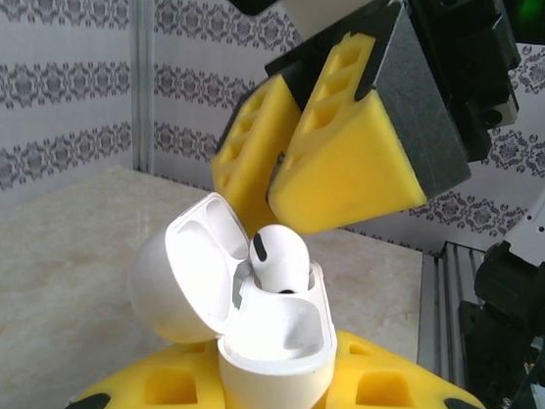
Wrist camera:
Of the spot at pixel x=18, y=365 and the spot at pixel x=305, y=0, which is a longer way from the camera?
(A) the spot at pixel x=305, y=0
(B) the spot at pixel x=18, y=365
(B)
For the log: distance between the spot at pixel x=473, y=120 and the spot at pixel x=18, y=365?
(A) 82.5 centimeters
(B) 45.8 centimeters
(B)
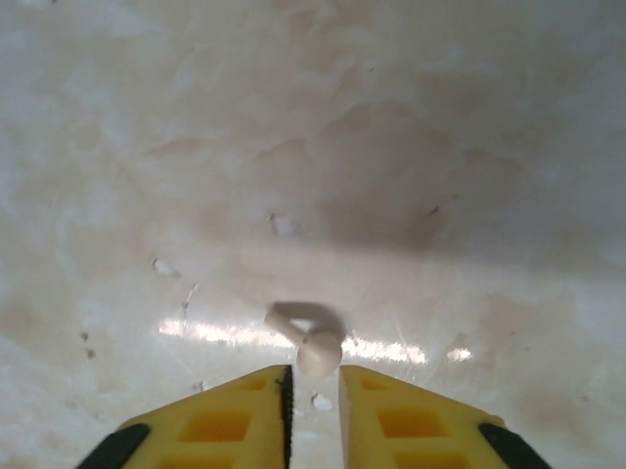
For the log: distance between the spot at pixel x=362, y=284 and the spot at pixel x=187, y=377?
(A) 8.4 centimeters
(B) 5.8 centimeters
(C) 4.1 centimeters
(D) 12.0 centimeters
(A)
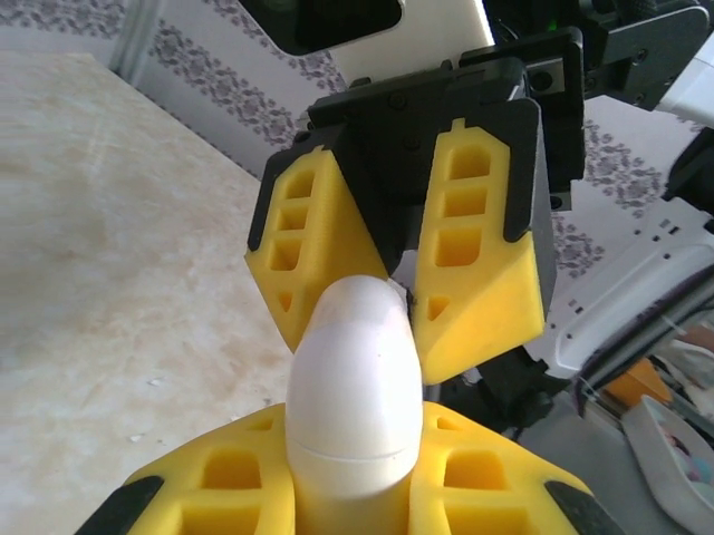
For the log: distance between the spot at pixel x=684, y=370 and the spot at pixel x=232, y=67?
(A) 69.1 centimeters
(B) 140.2 centimeters
(B)
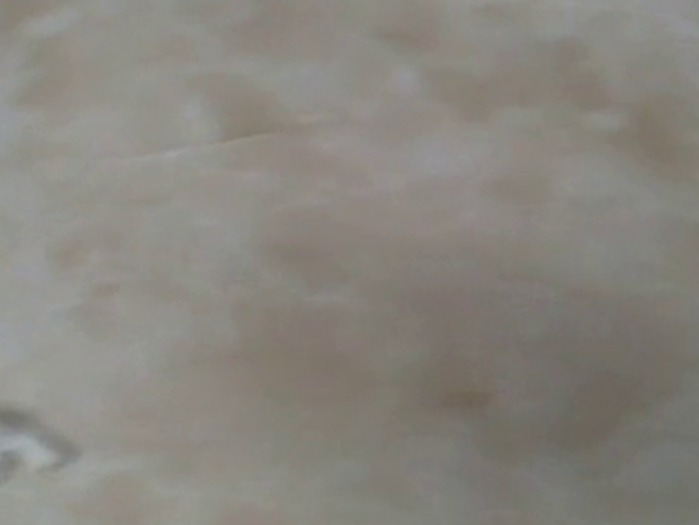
For the log: distance between the spot at pixel x=328, y=147 and the spot at pixel x=163, y=14?
(A) 7.1 centimeters
(B) 4.7 centimeters
(C) 10.5 centimeters
(D) 3.2 centimeters
(C)
